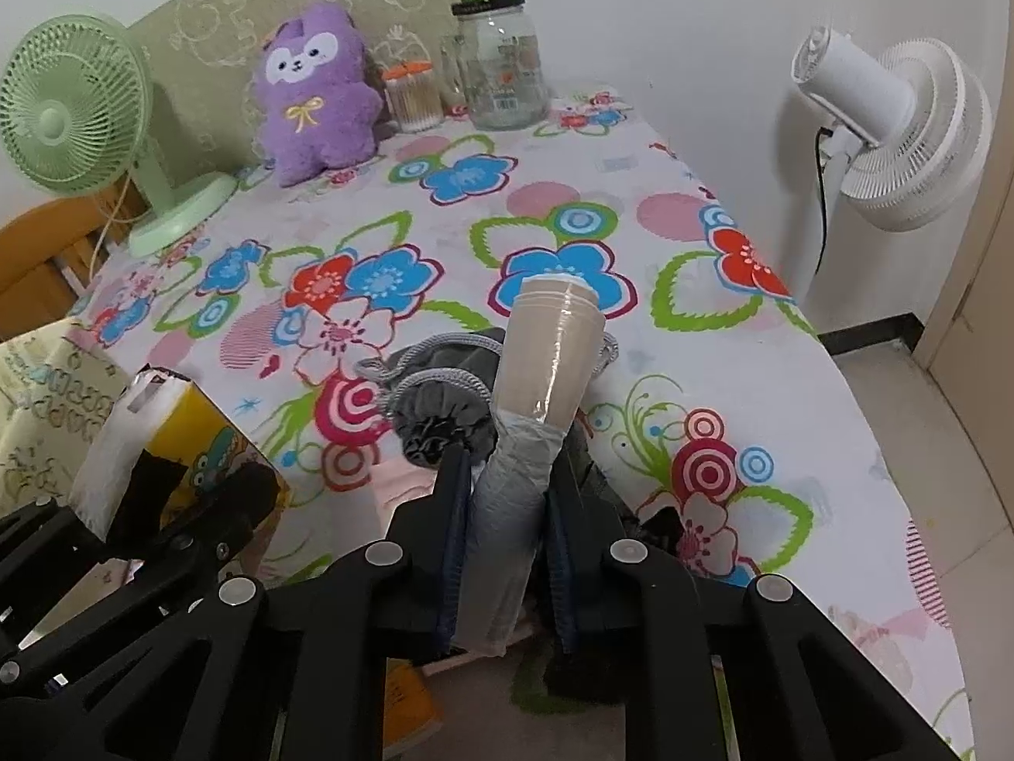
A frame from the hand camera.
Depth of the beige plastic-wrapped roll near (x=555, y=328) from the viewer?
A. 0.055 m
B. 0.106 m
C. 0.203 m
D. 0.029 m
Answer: B
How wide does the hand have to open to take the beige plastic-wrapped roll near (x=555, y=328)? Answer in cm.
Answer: 2.3 cm
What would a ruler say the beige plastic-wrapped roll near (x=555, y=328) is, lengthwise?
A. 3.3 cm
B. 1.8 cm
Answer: A
